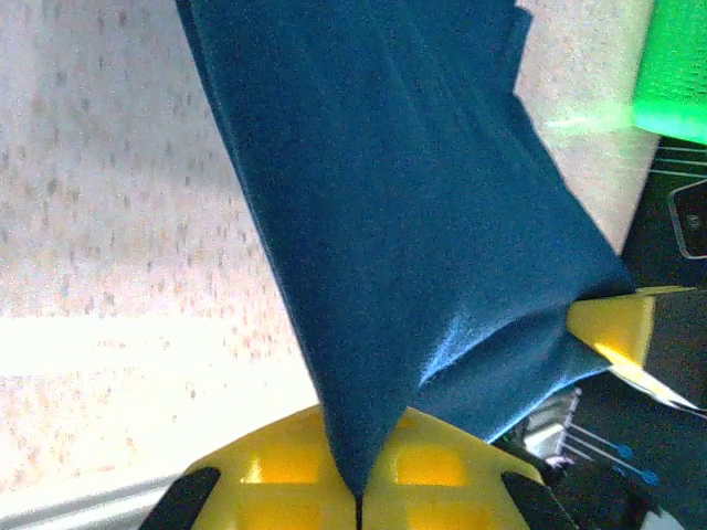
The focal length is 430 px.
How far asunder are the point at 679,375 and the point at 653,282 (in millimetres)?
549

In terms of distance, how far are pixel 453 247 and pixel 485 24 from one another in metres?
0.172

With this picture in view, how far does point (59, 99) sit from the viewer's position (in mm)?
138

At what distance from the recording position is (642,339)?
20.1 centimetres

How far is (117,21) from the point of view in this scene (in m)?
0.143

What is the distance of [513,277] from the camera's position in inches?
8.16

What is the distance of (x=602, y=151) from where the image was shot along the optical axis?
486 mm

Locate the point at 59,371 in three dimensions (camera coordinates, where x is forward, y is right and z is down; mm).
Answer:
(160, -110, 40)

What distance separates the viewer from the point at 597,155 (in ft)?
1.561

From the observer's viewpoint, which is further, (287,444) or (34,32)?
(34,32)

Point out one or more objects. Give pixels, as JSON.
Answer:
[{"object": "cloth", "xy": [387, 221]}]

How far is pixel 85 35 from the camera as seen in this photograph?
138mm

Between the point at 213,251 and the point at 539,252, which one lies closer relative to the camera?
the point at 213,251

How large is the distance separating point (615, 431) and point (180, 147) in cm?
75.3

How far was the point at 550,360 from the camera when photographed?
0.219 m

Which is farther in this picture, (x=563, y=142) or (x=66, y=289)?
(x=563, y=142)

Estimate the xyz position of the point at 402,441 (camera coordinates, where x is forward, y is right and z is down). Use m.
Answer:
(0.071, 0.008, 0.029)

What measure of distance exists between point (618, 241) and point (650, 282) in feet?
0.312
